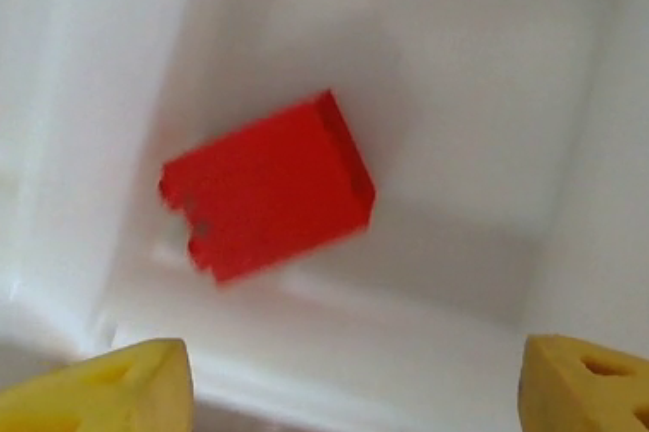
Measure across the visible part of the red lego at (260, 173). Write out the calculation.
Real size ≈ 3.2 cm
Opposite edges: (240, 126), (297, 257)
Size in the image = √((297 - 240)² + (257 - 126)²) = 143 px
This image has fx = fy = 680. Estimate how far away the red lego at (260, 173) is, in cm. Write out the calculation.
Depth = focal length × real size / size in the image = 680 × 3.2 / 143 = 15.2 cm
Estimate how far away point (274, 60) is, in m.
0.178
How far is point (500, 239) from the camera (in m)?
0.178
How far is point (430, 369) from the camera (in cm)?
16.1
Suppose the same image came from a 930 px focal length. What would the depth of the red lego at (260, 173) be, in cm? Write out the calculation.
Depth = focal length × real size / size in the image = 930 × 3.2 / 143 = 20.8 cm
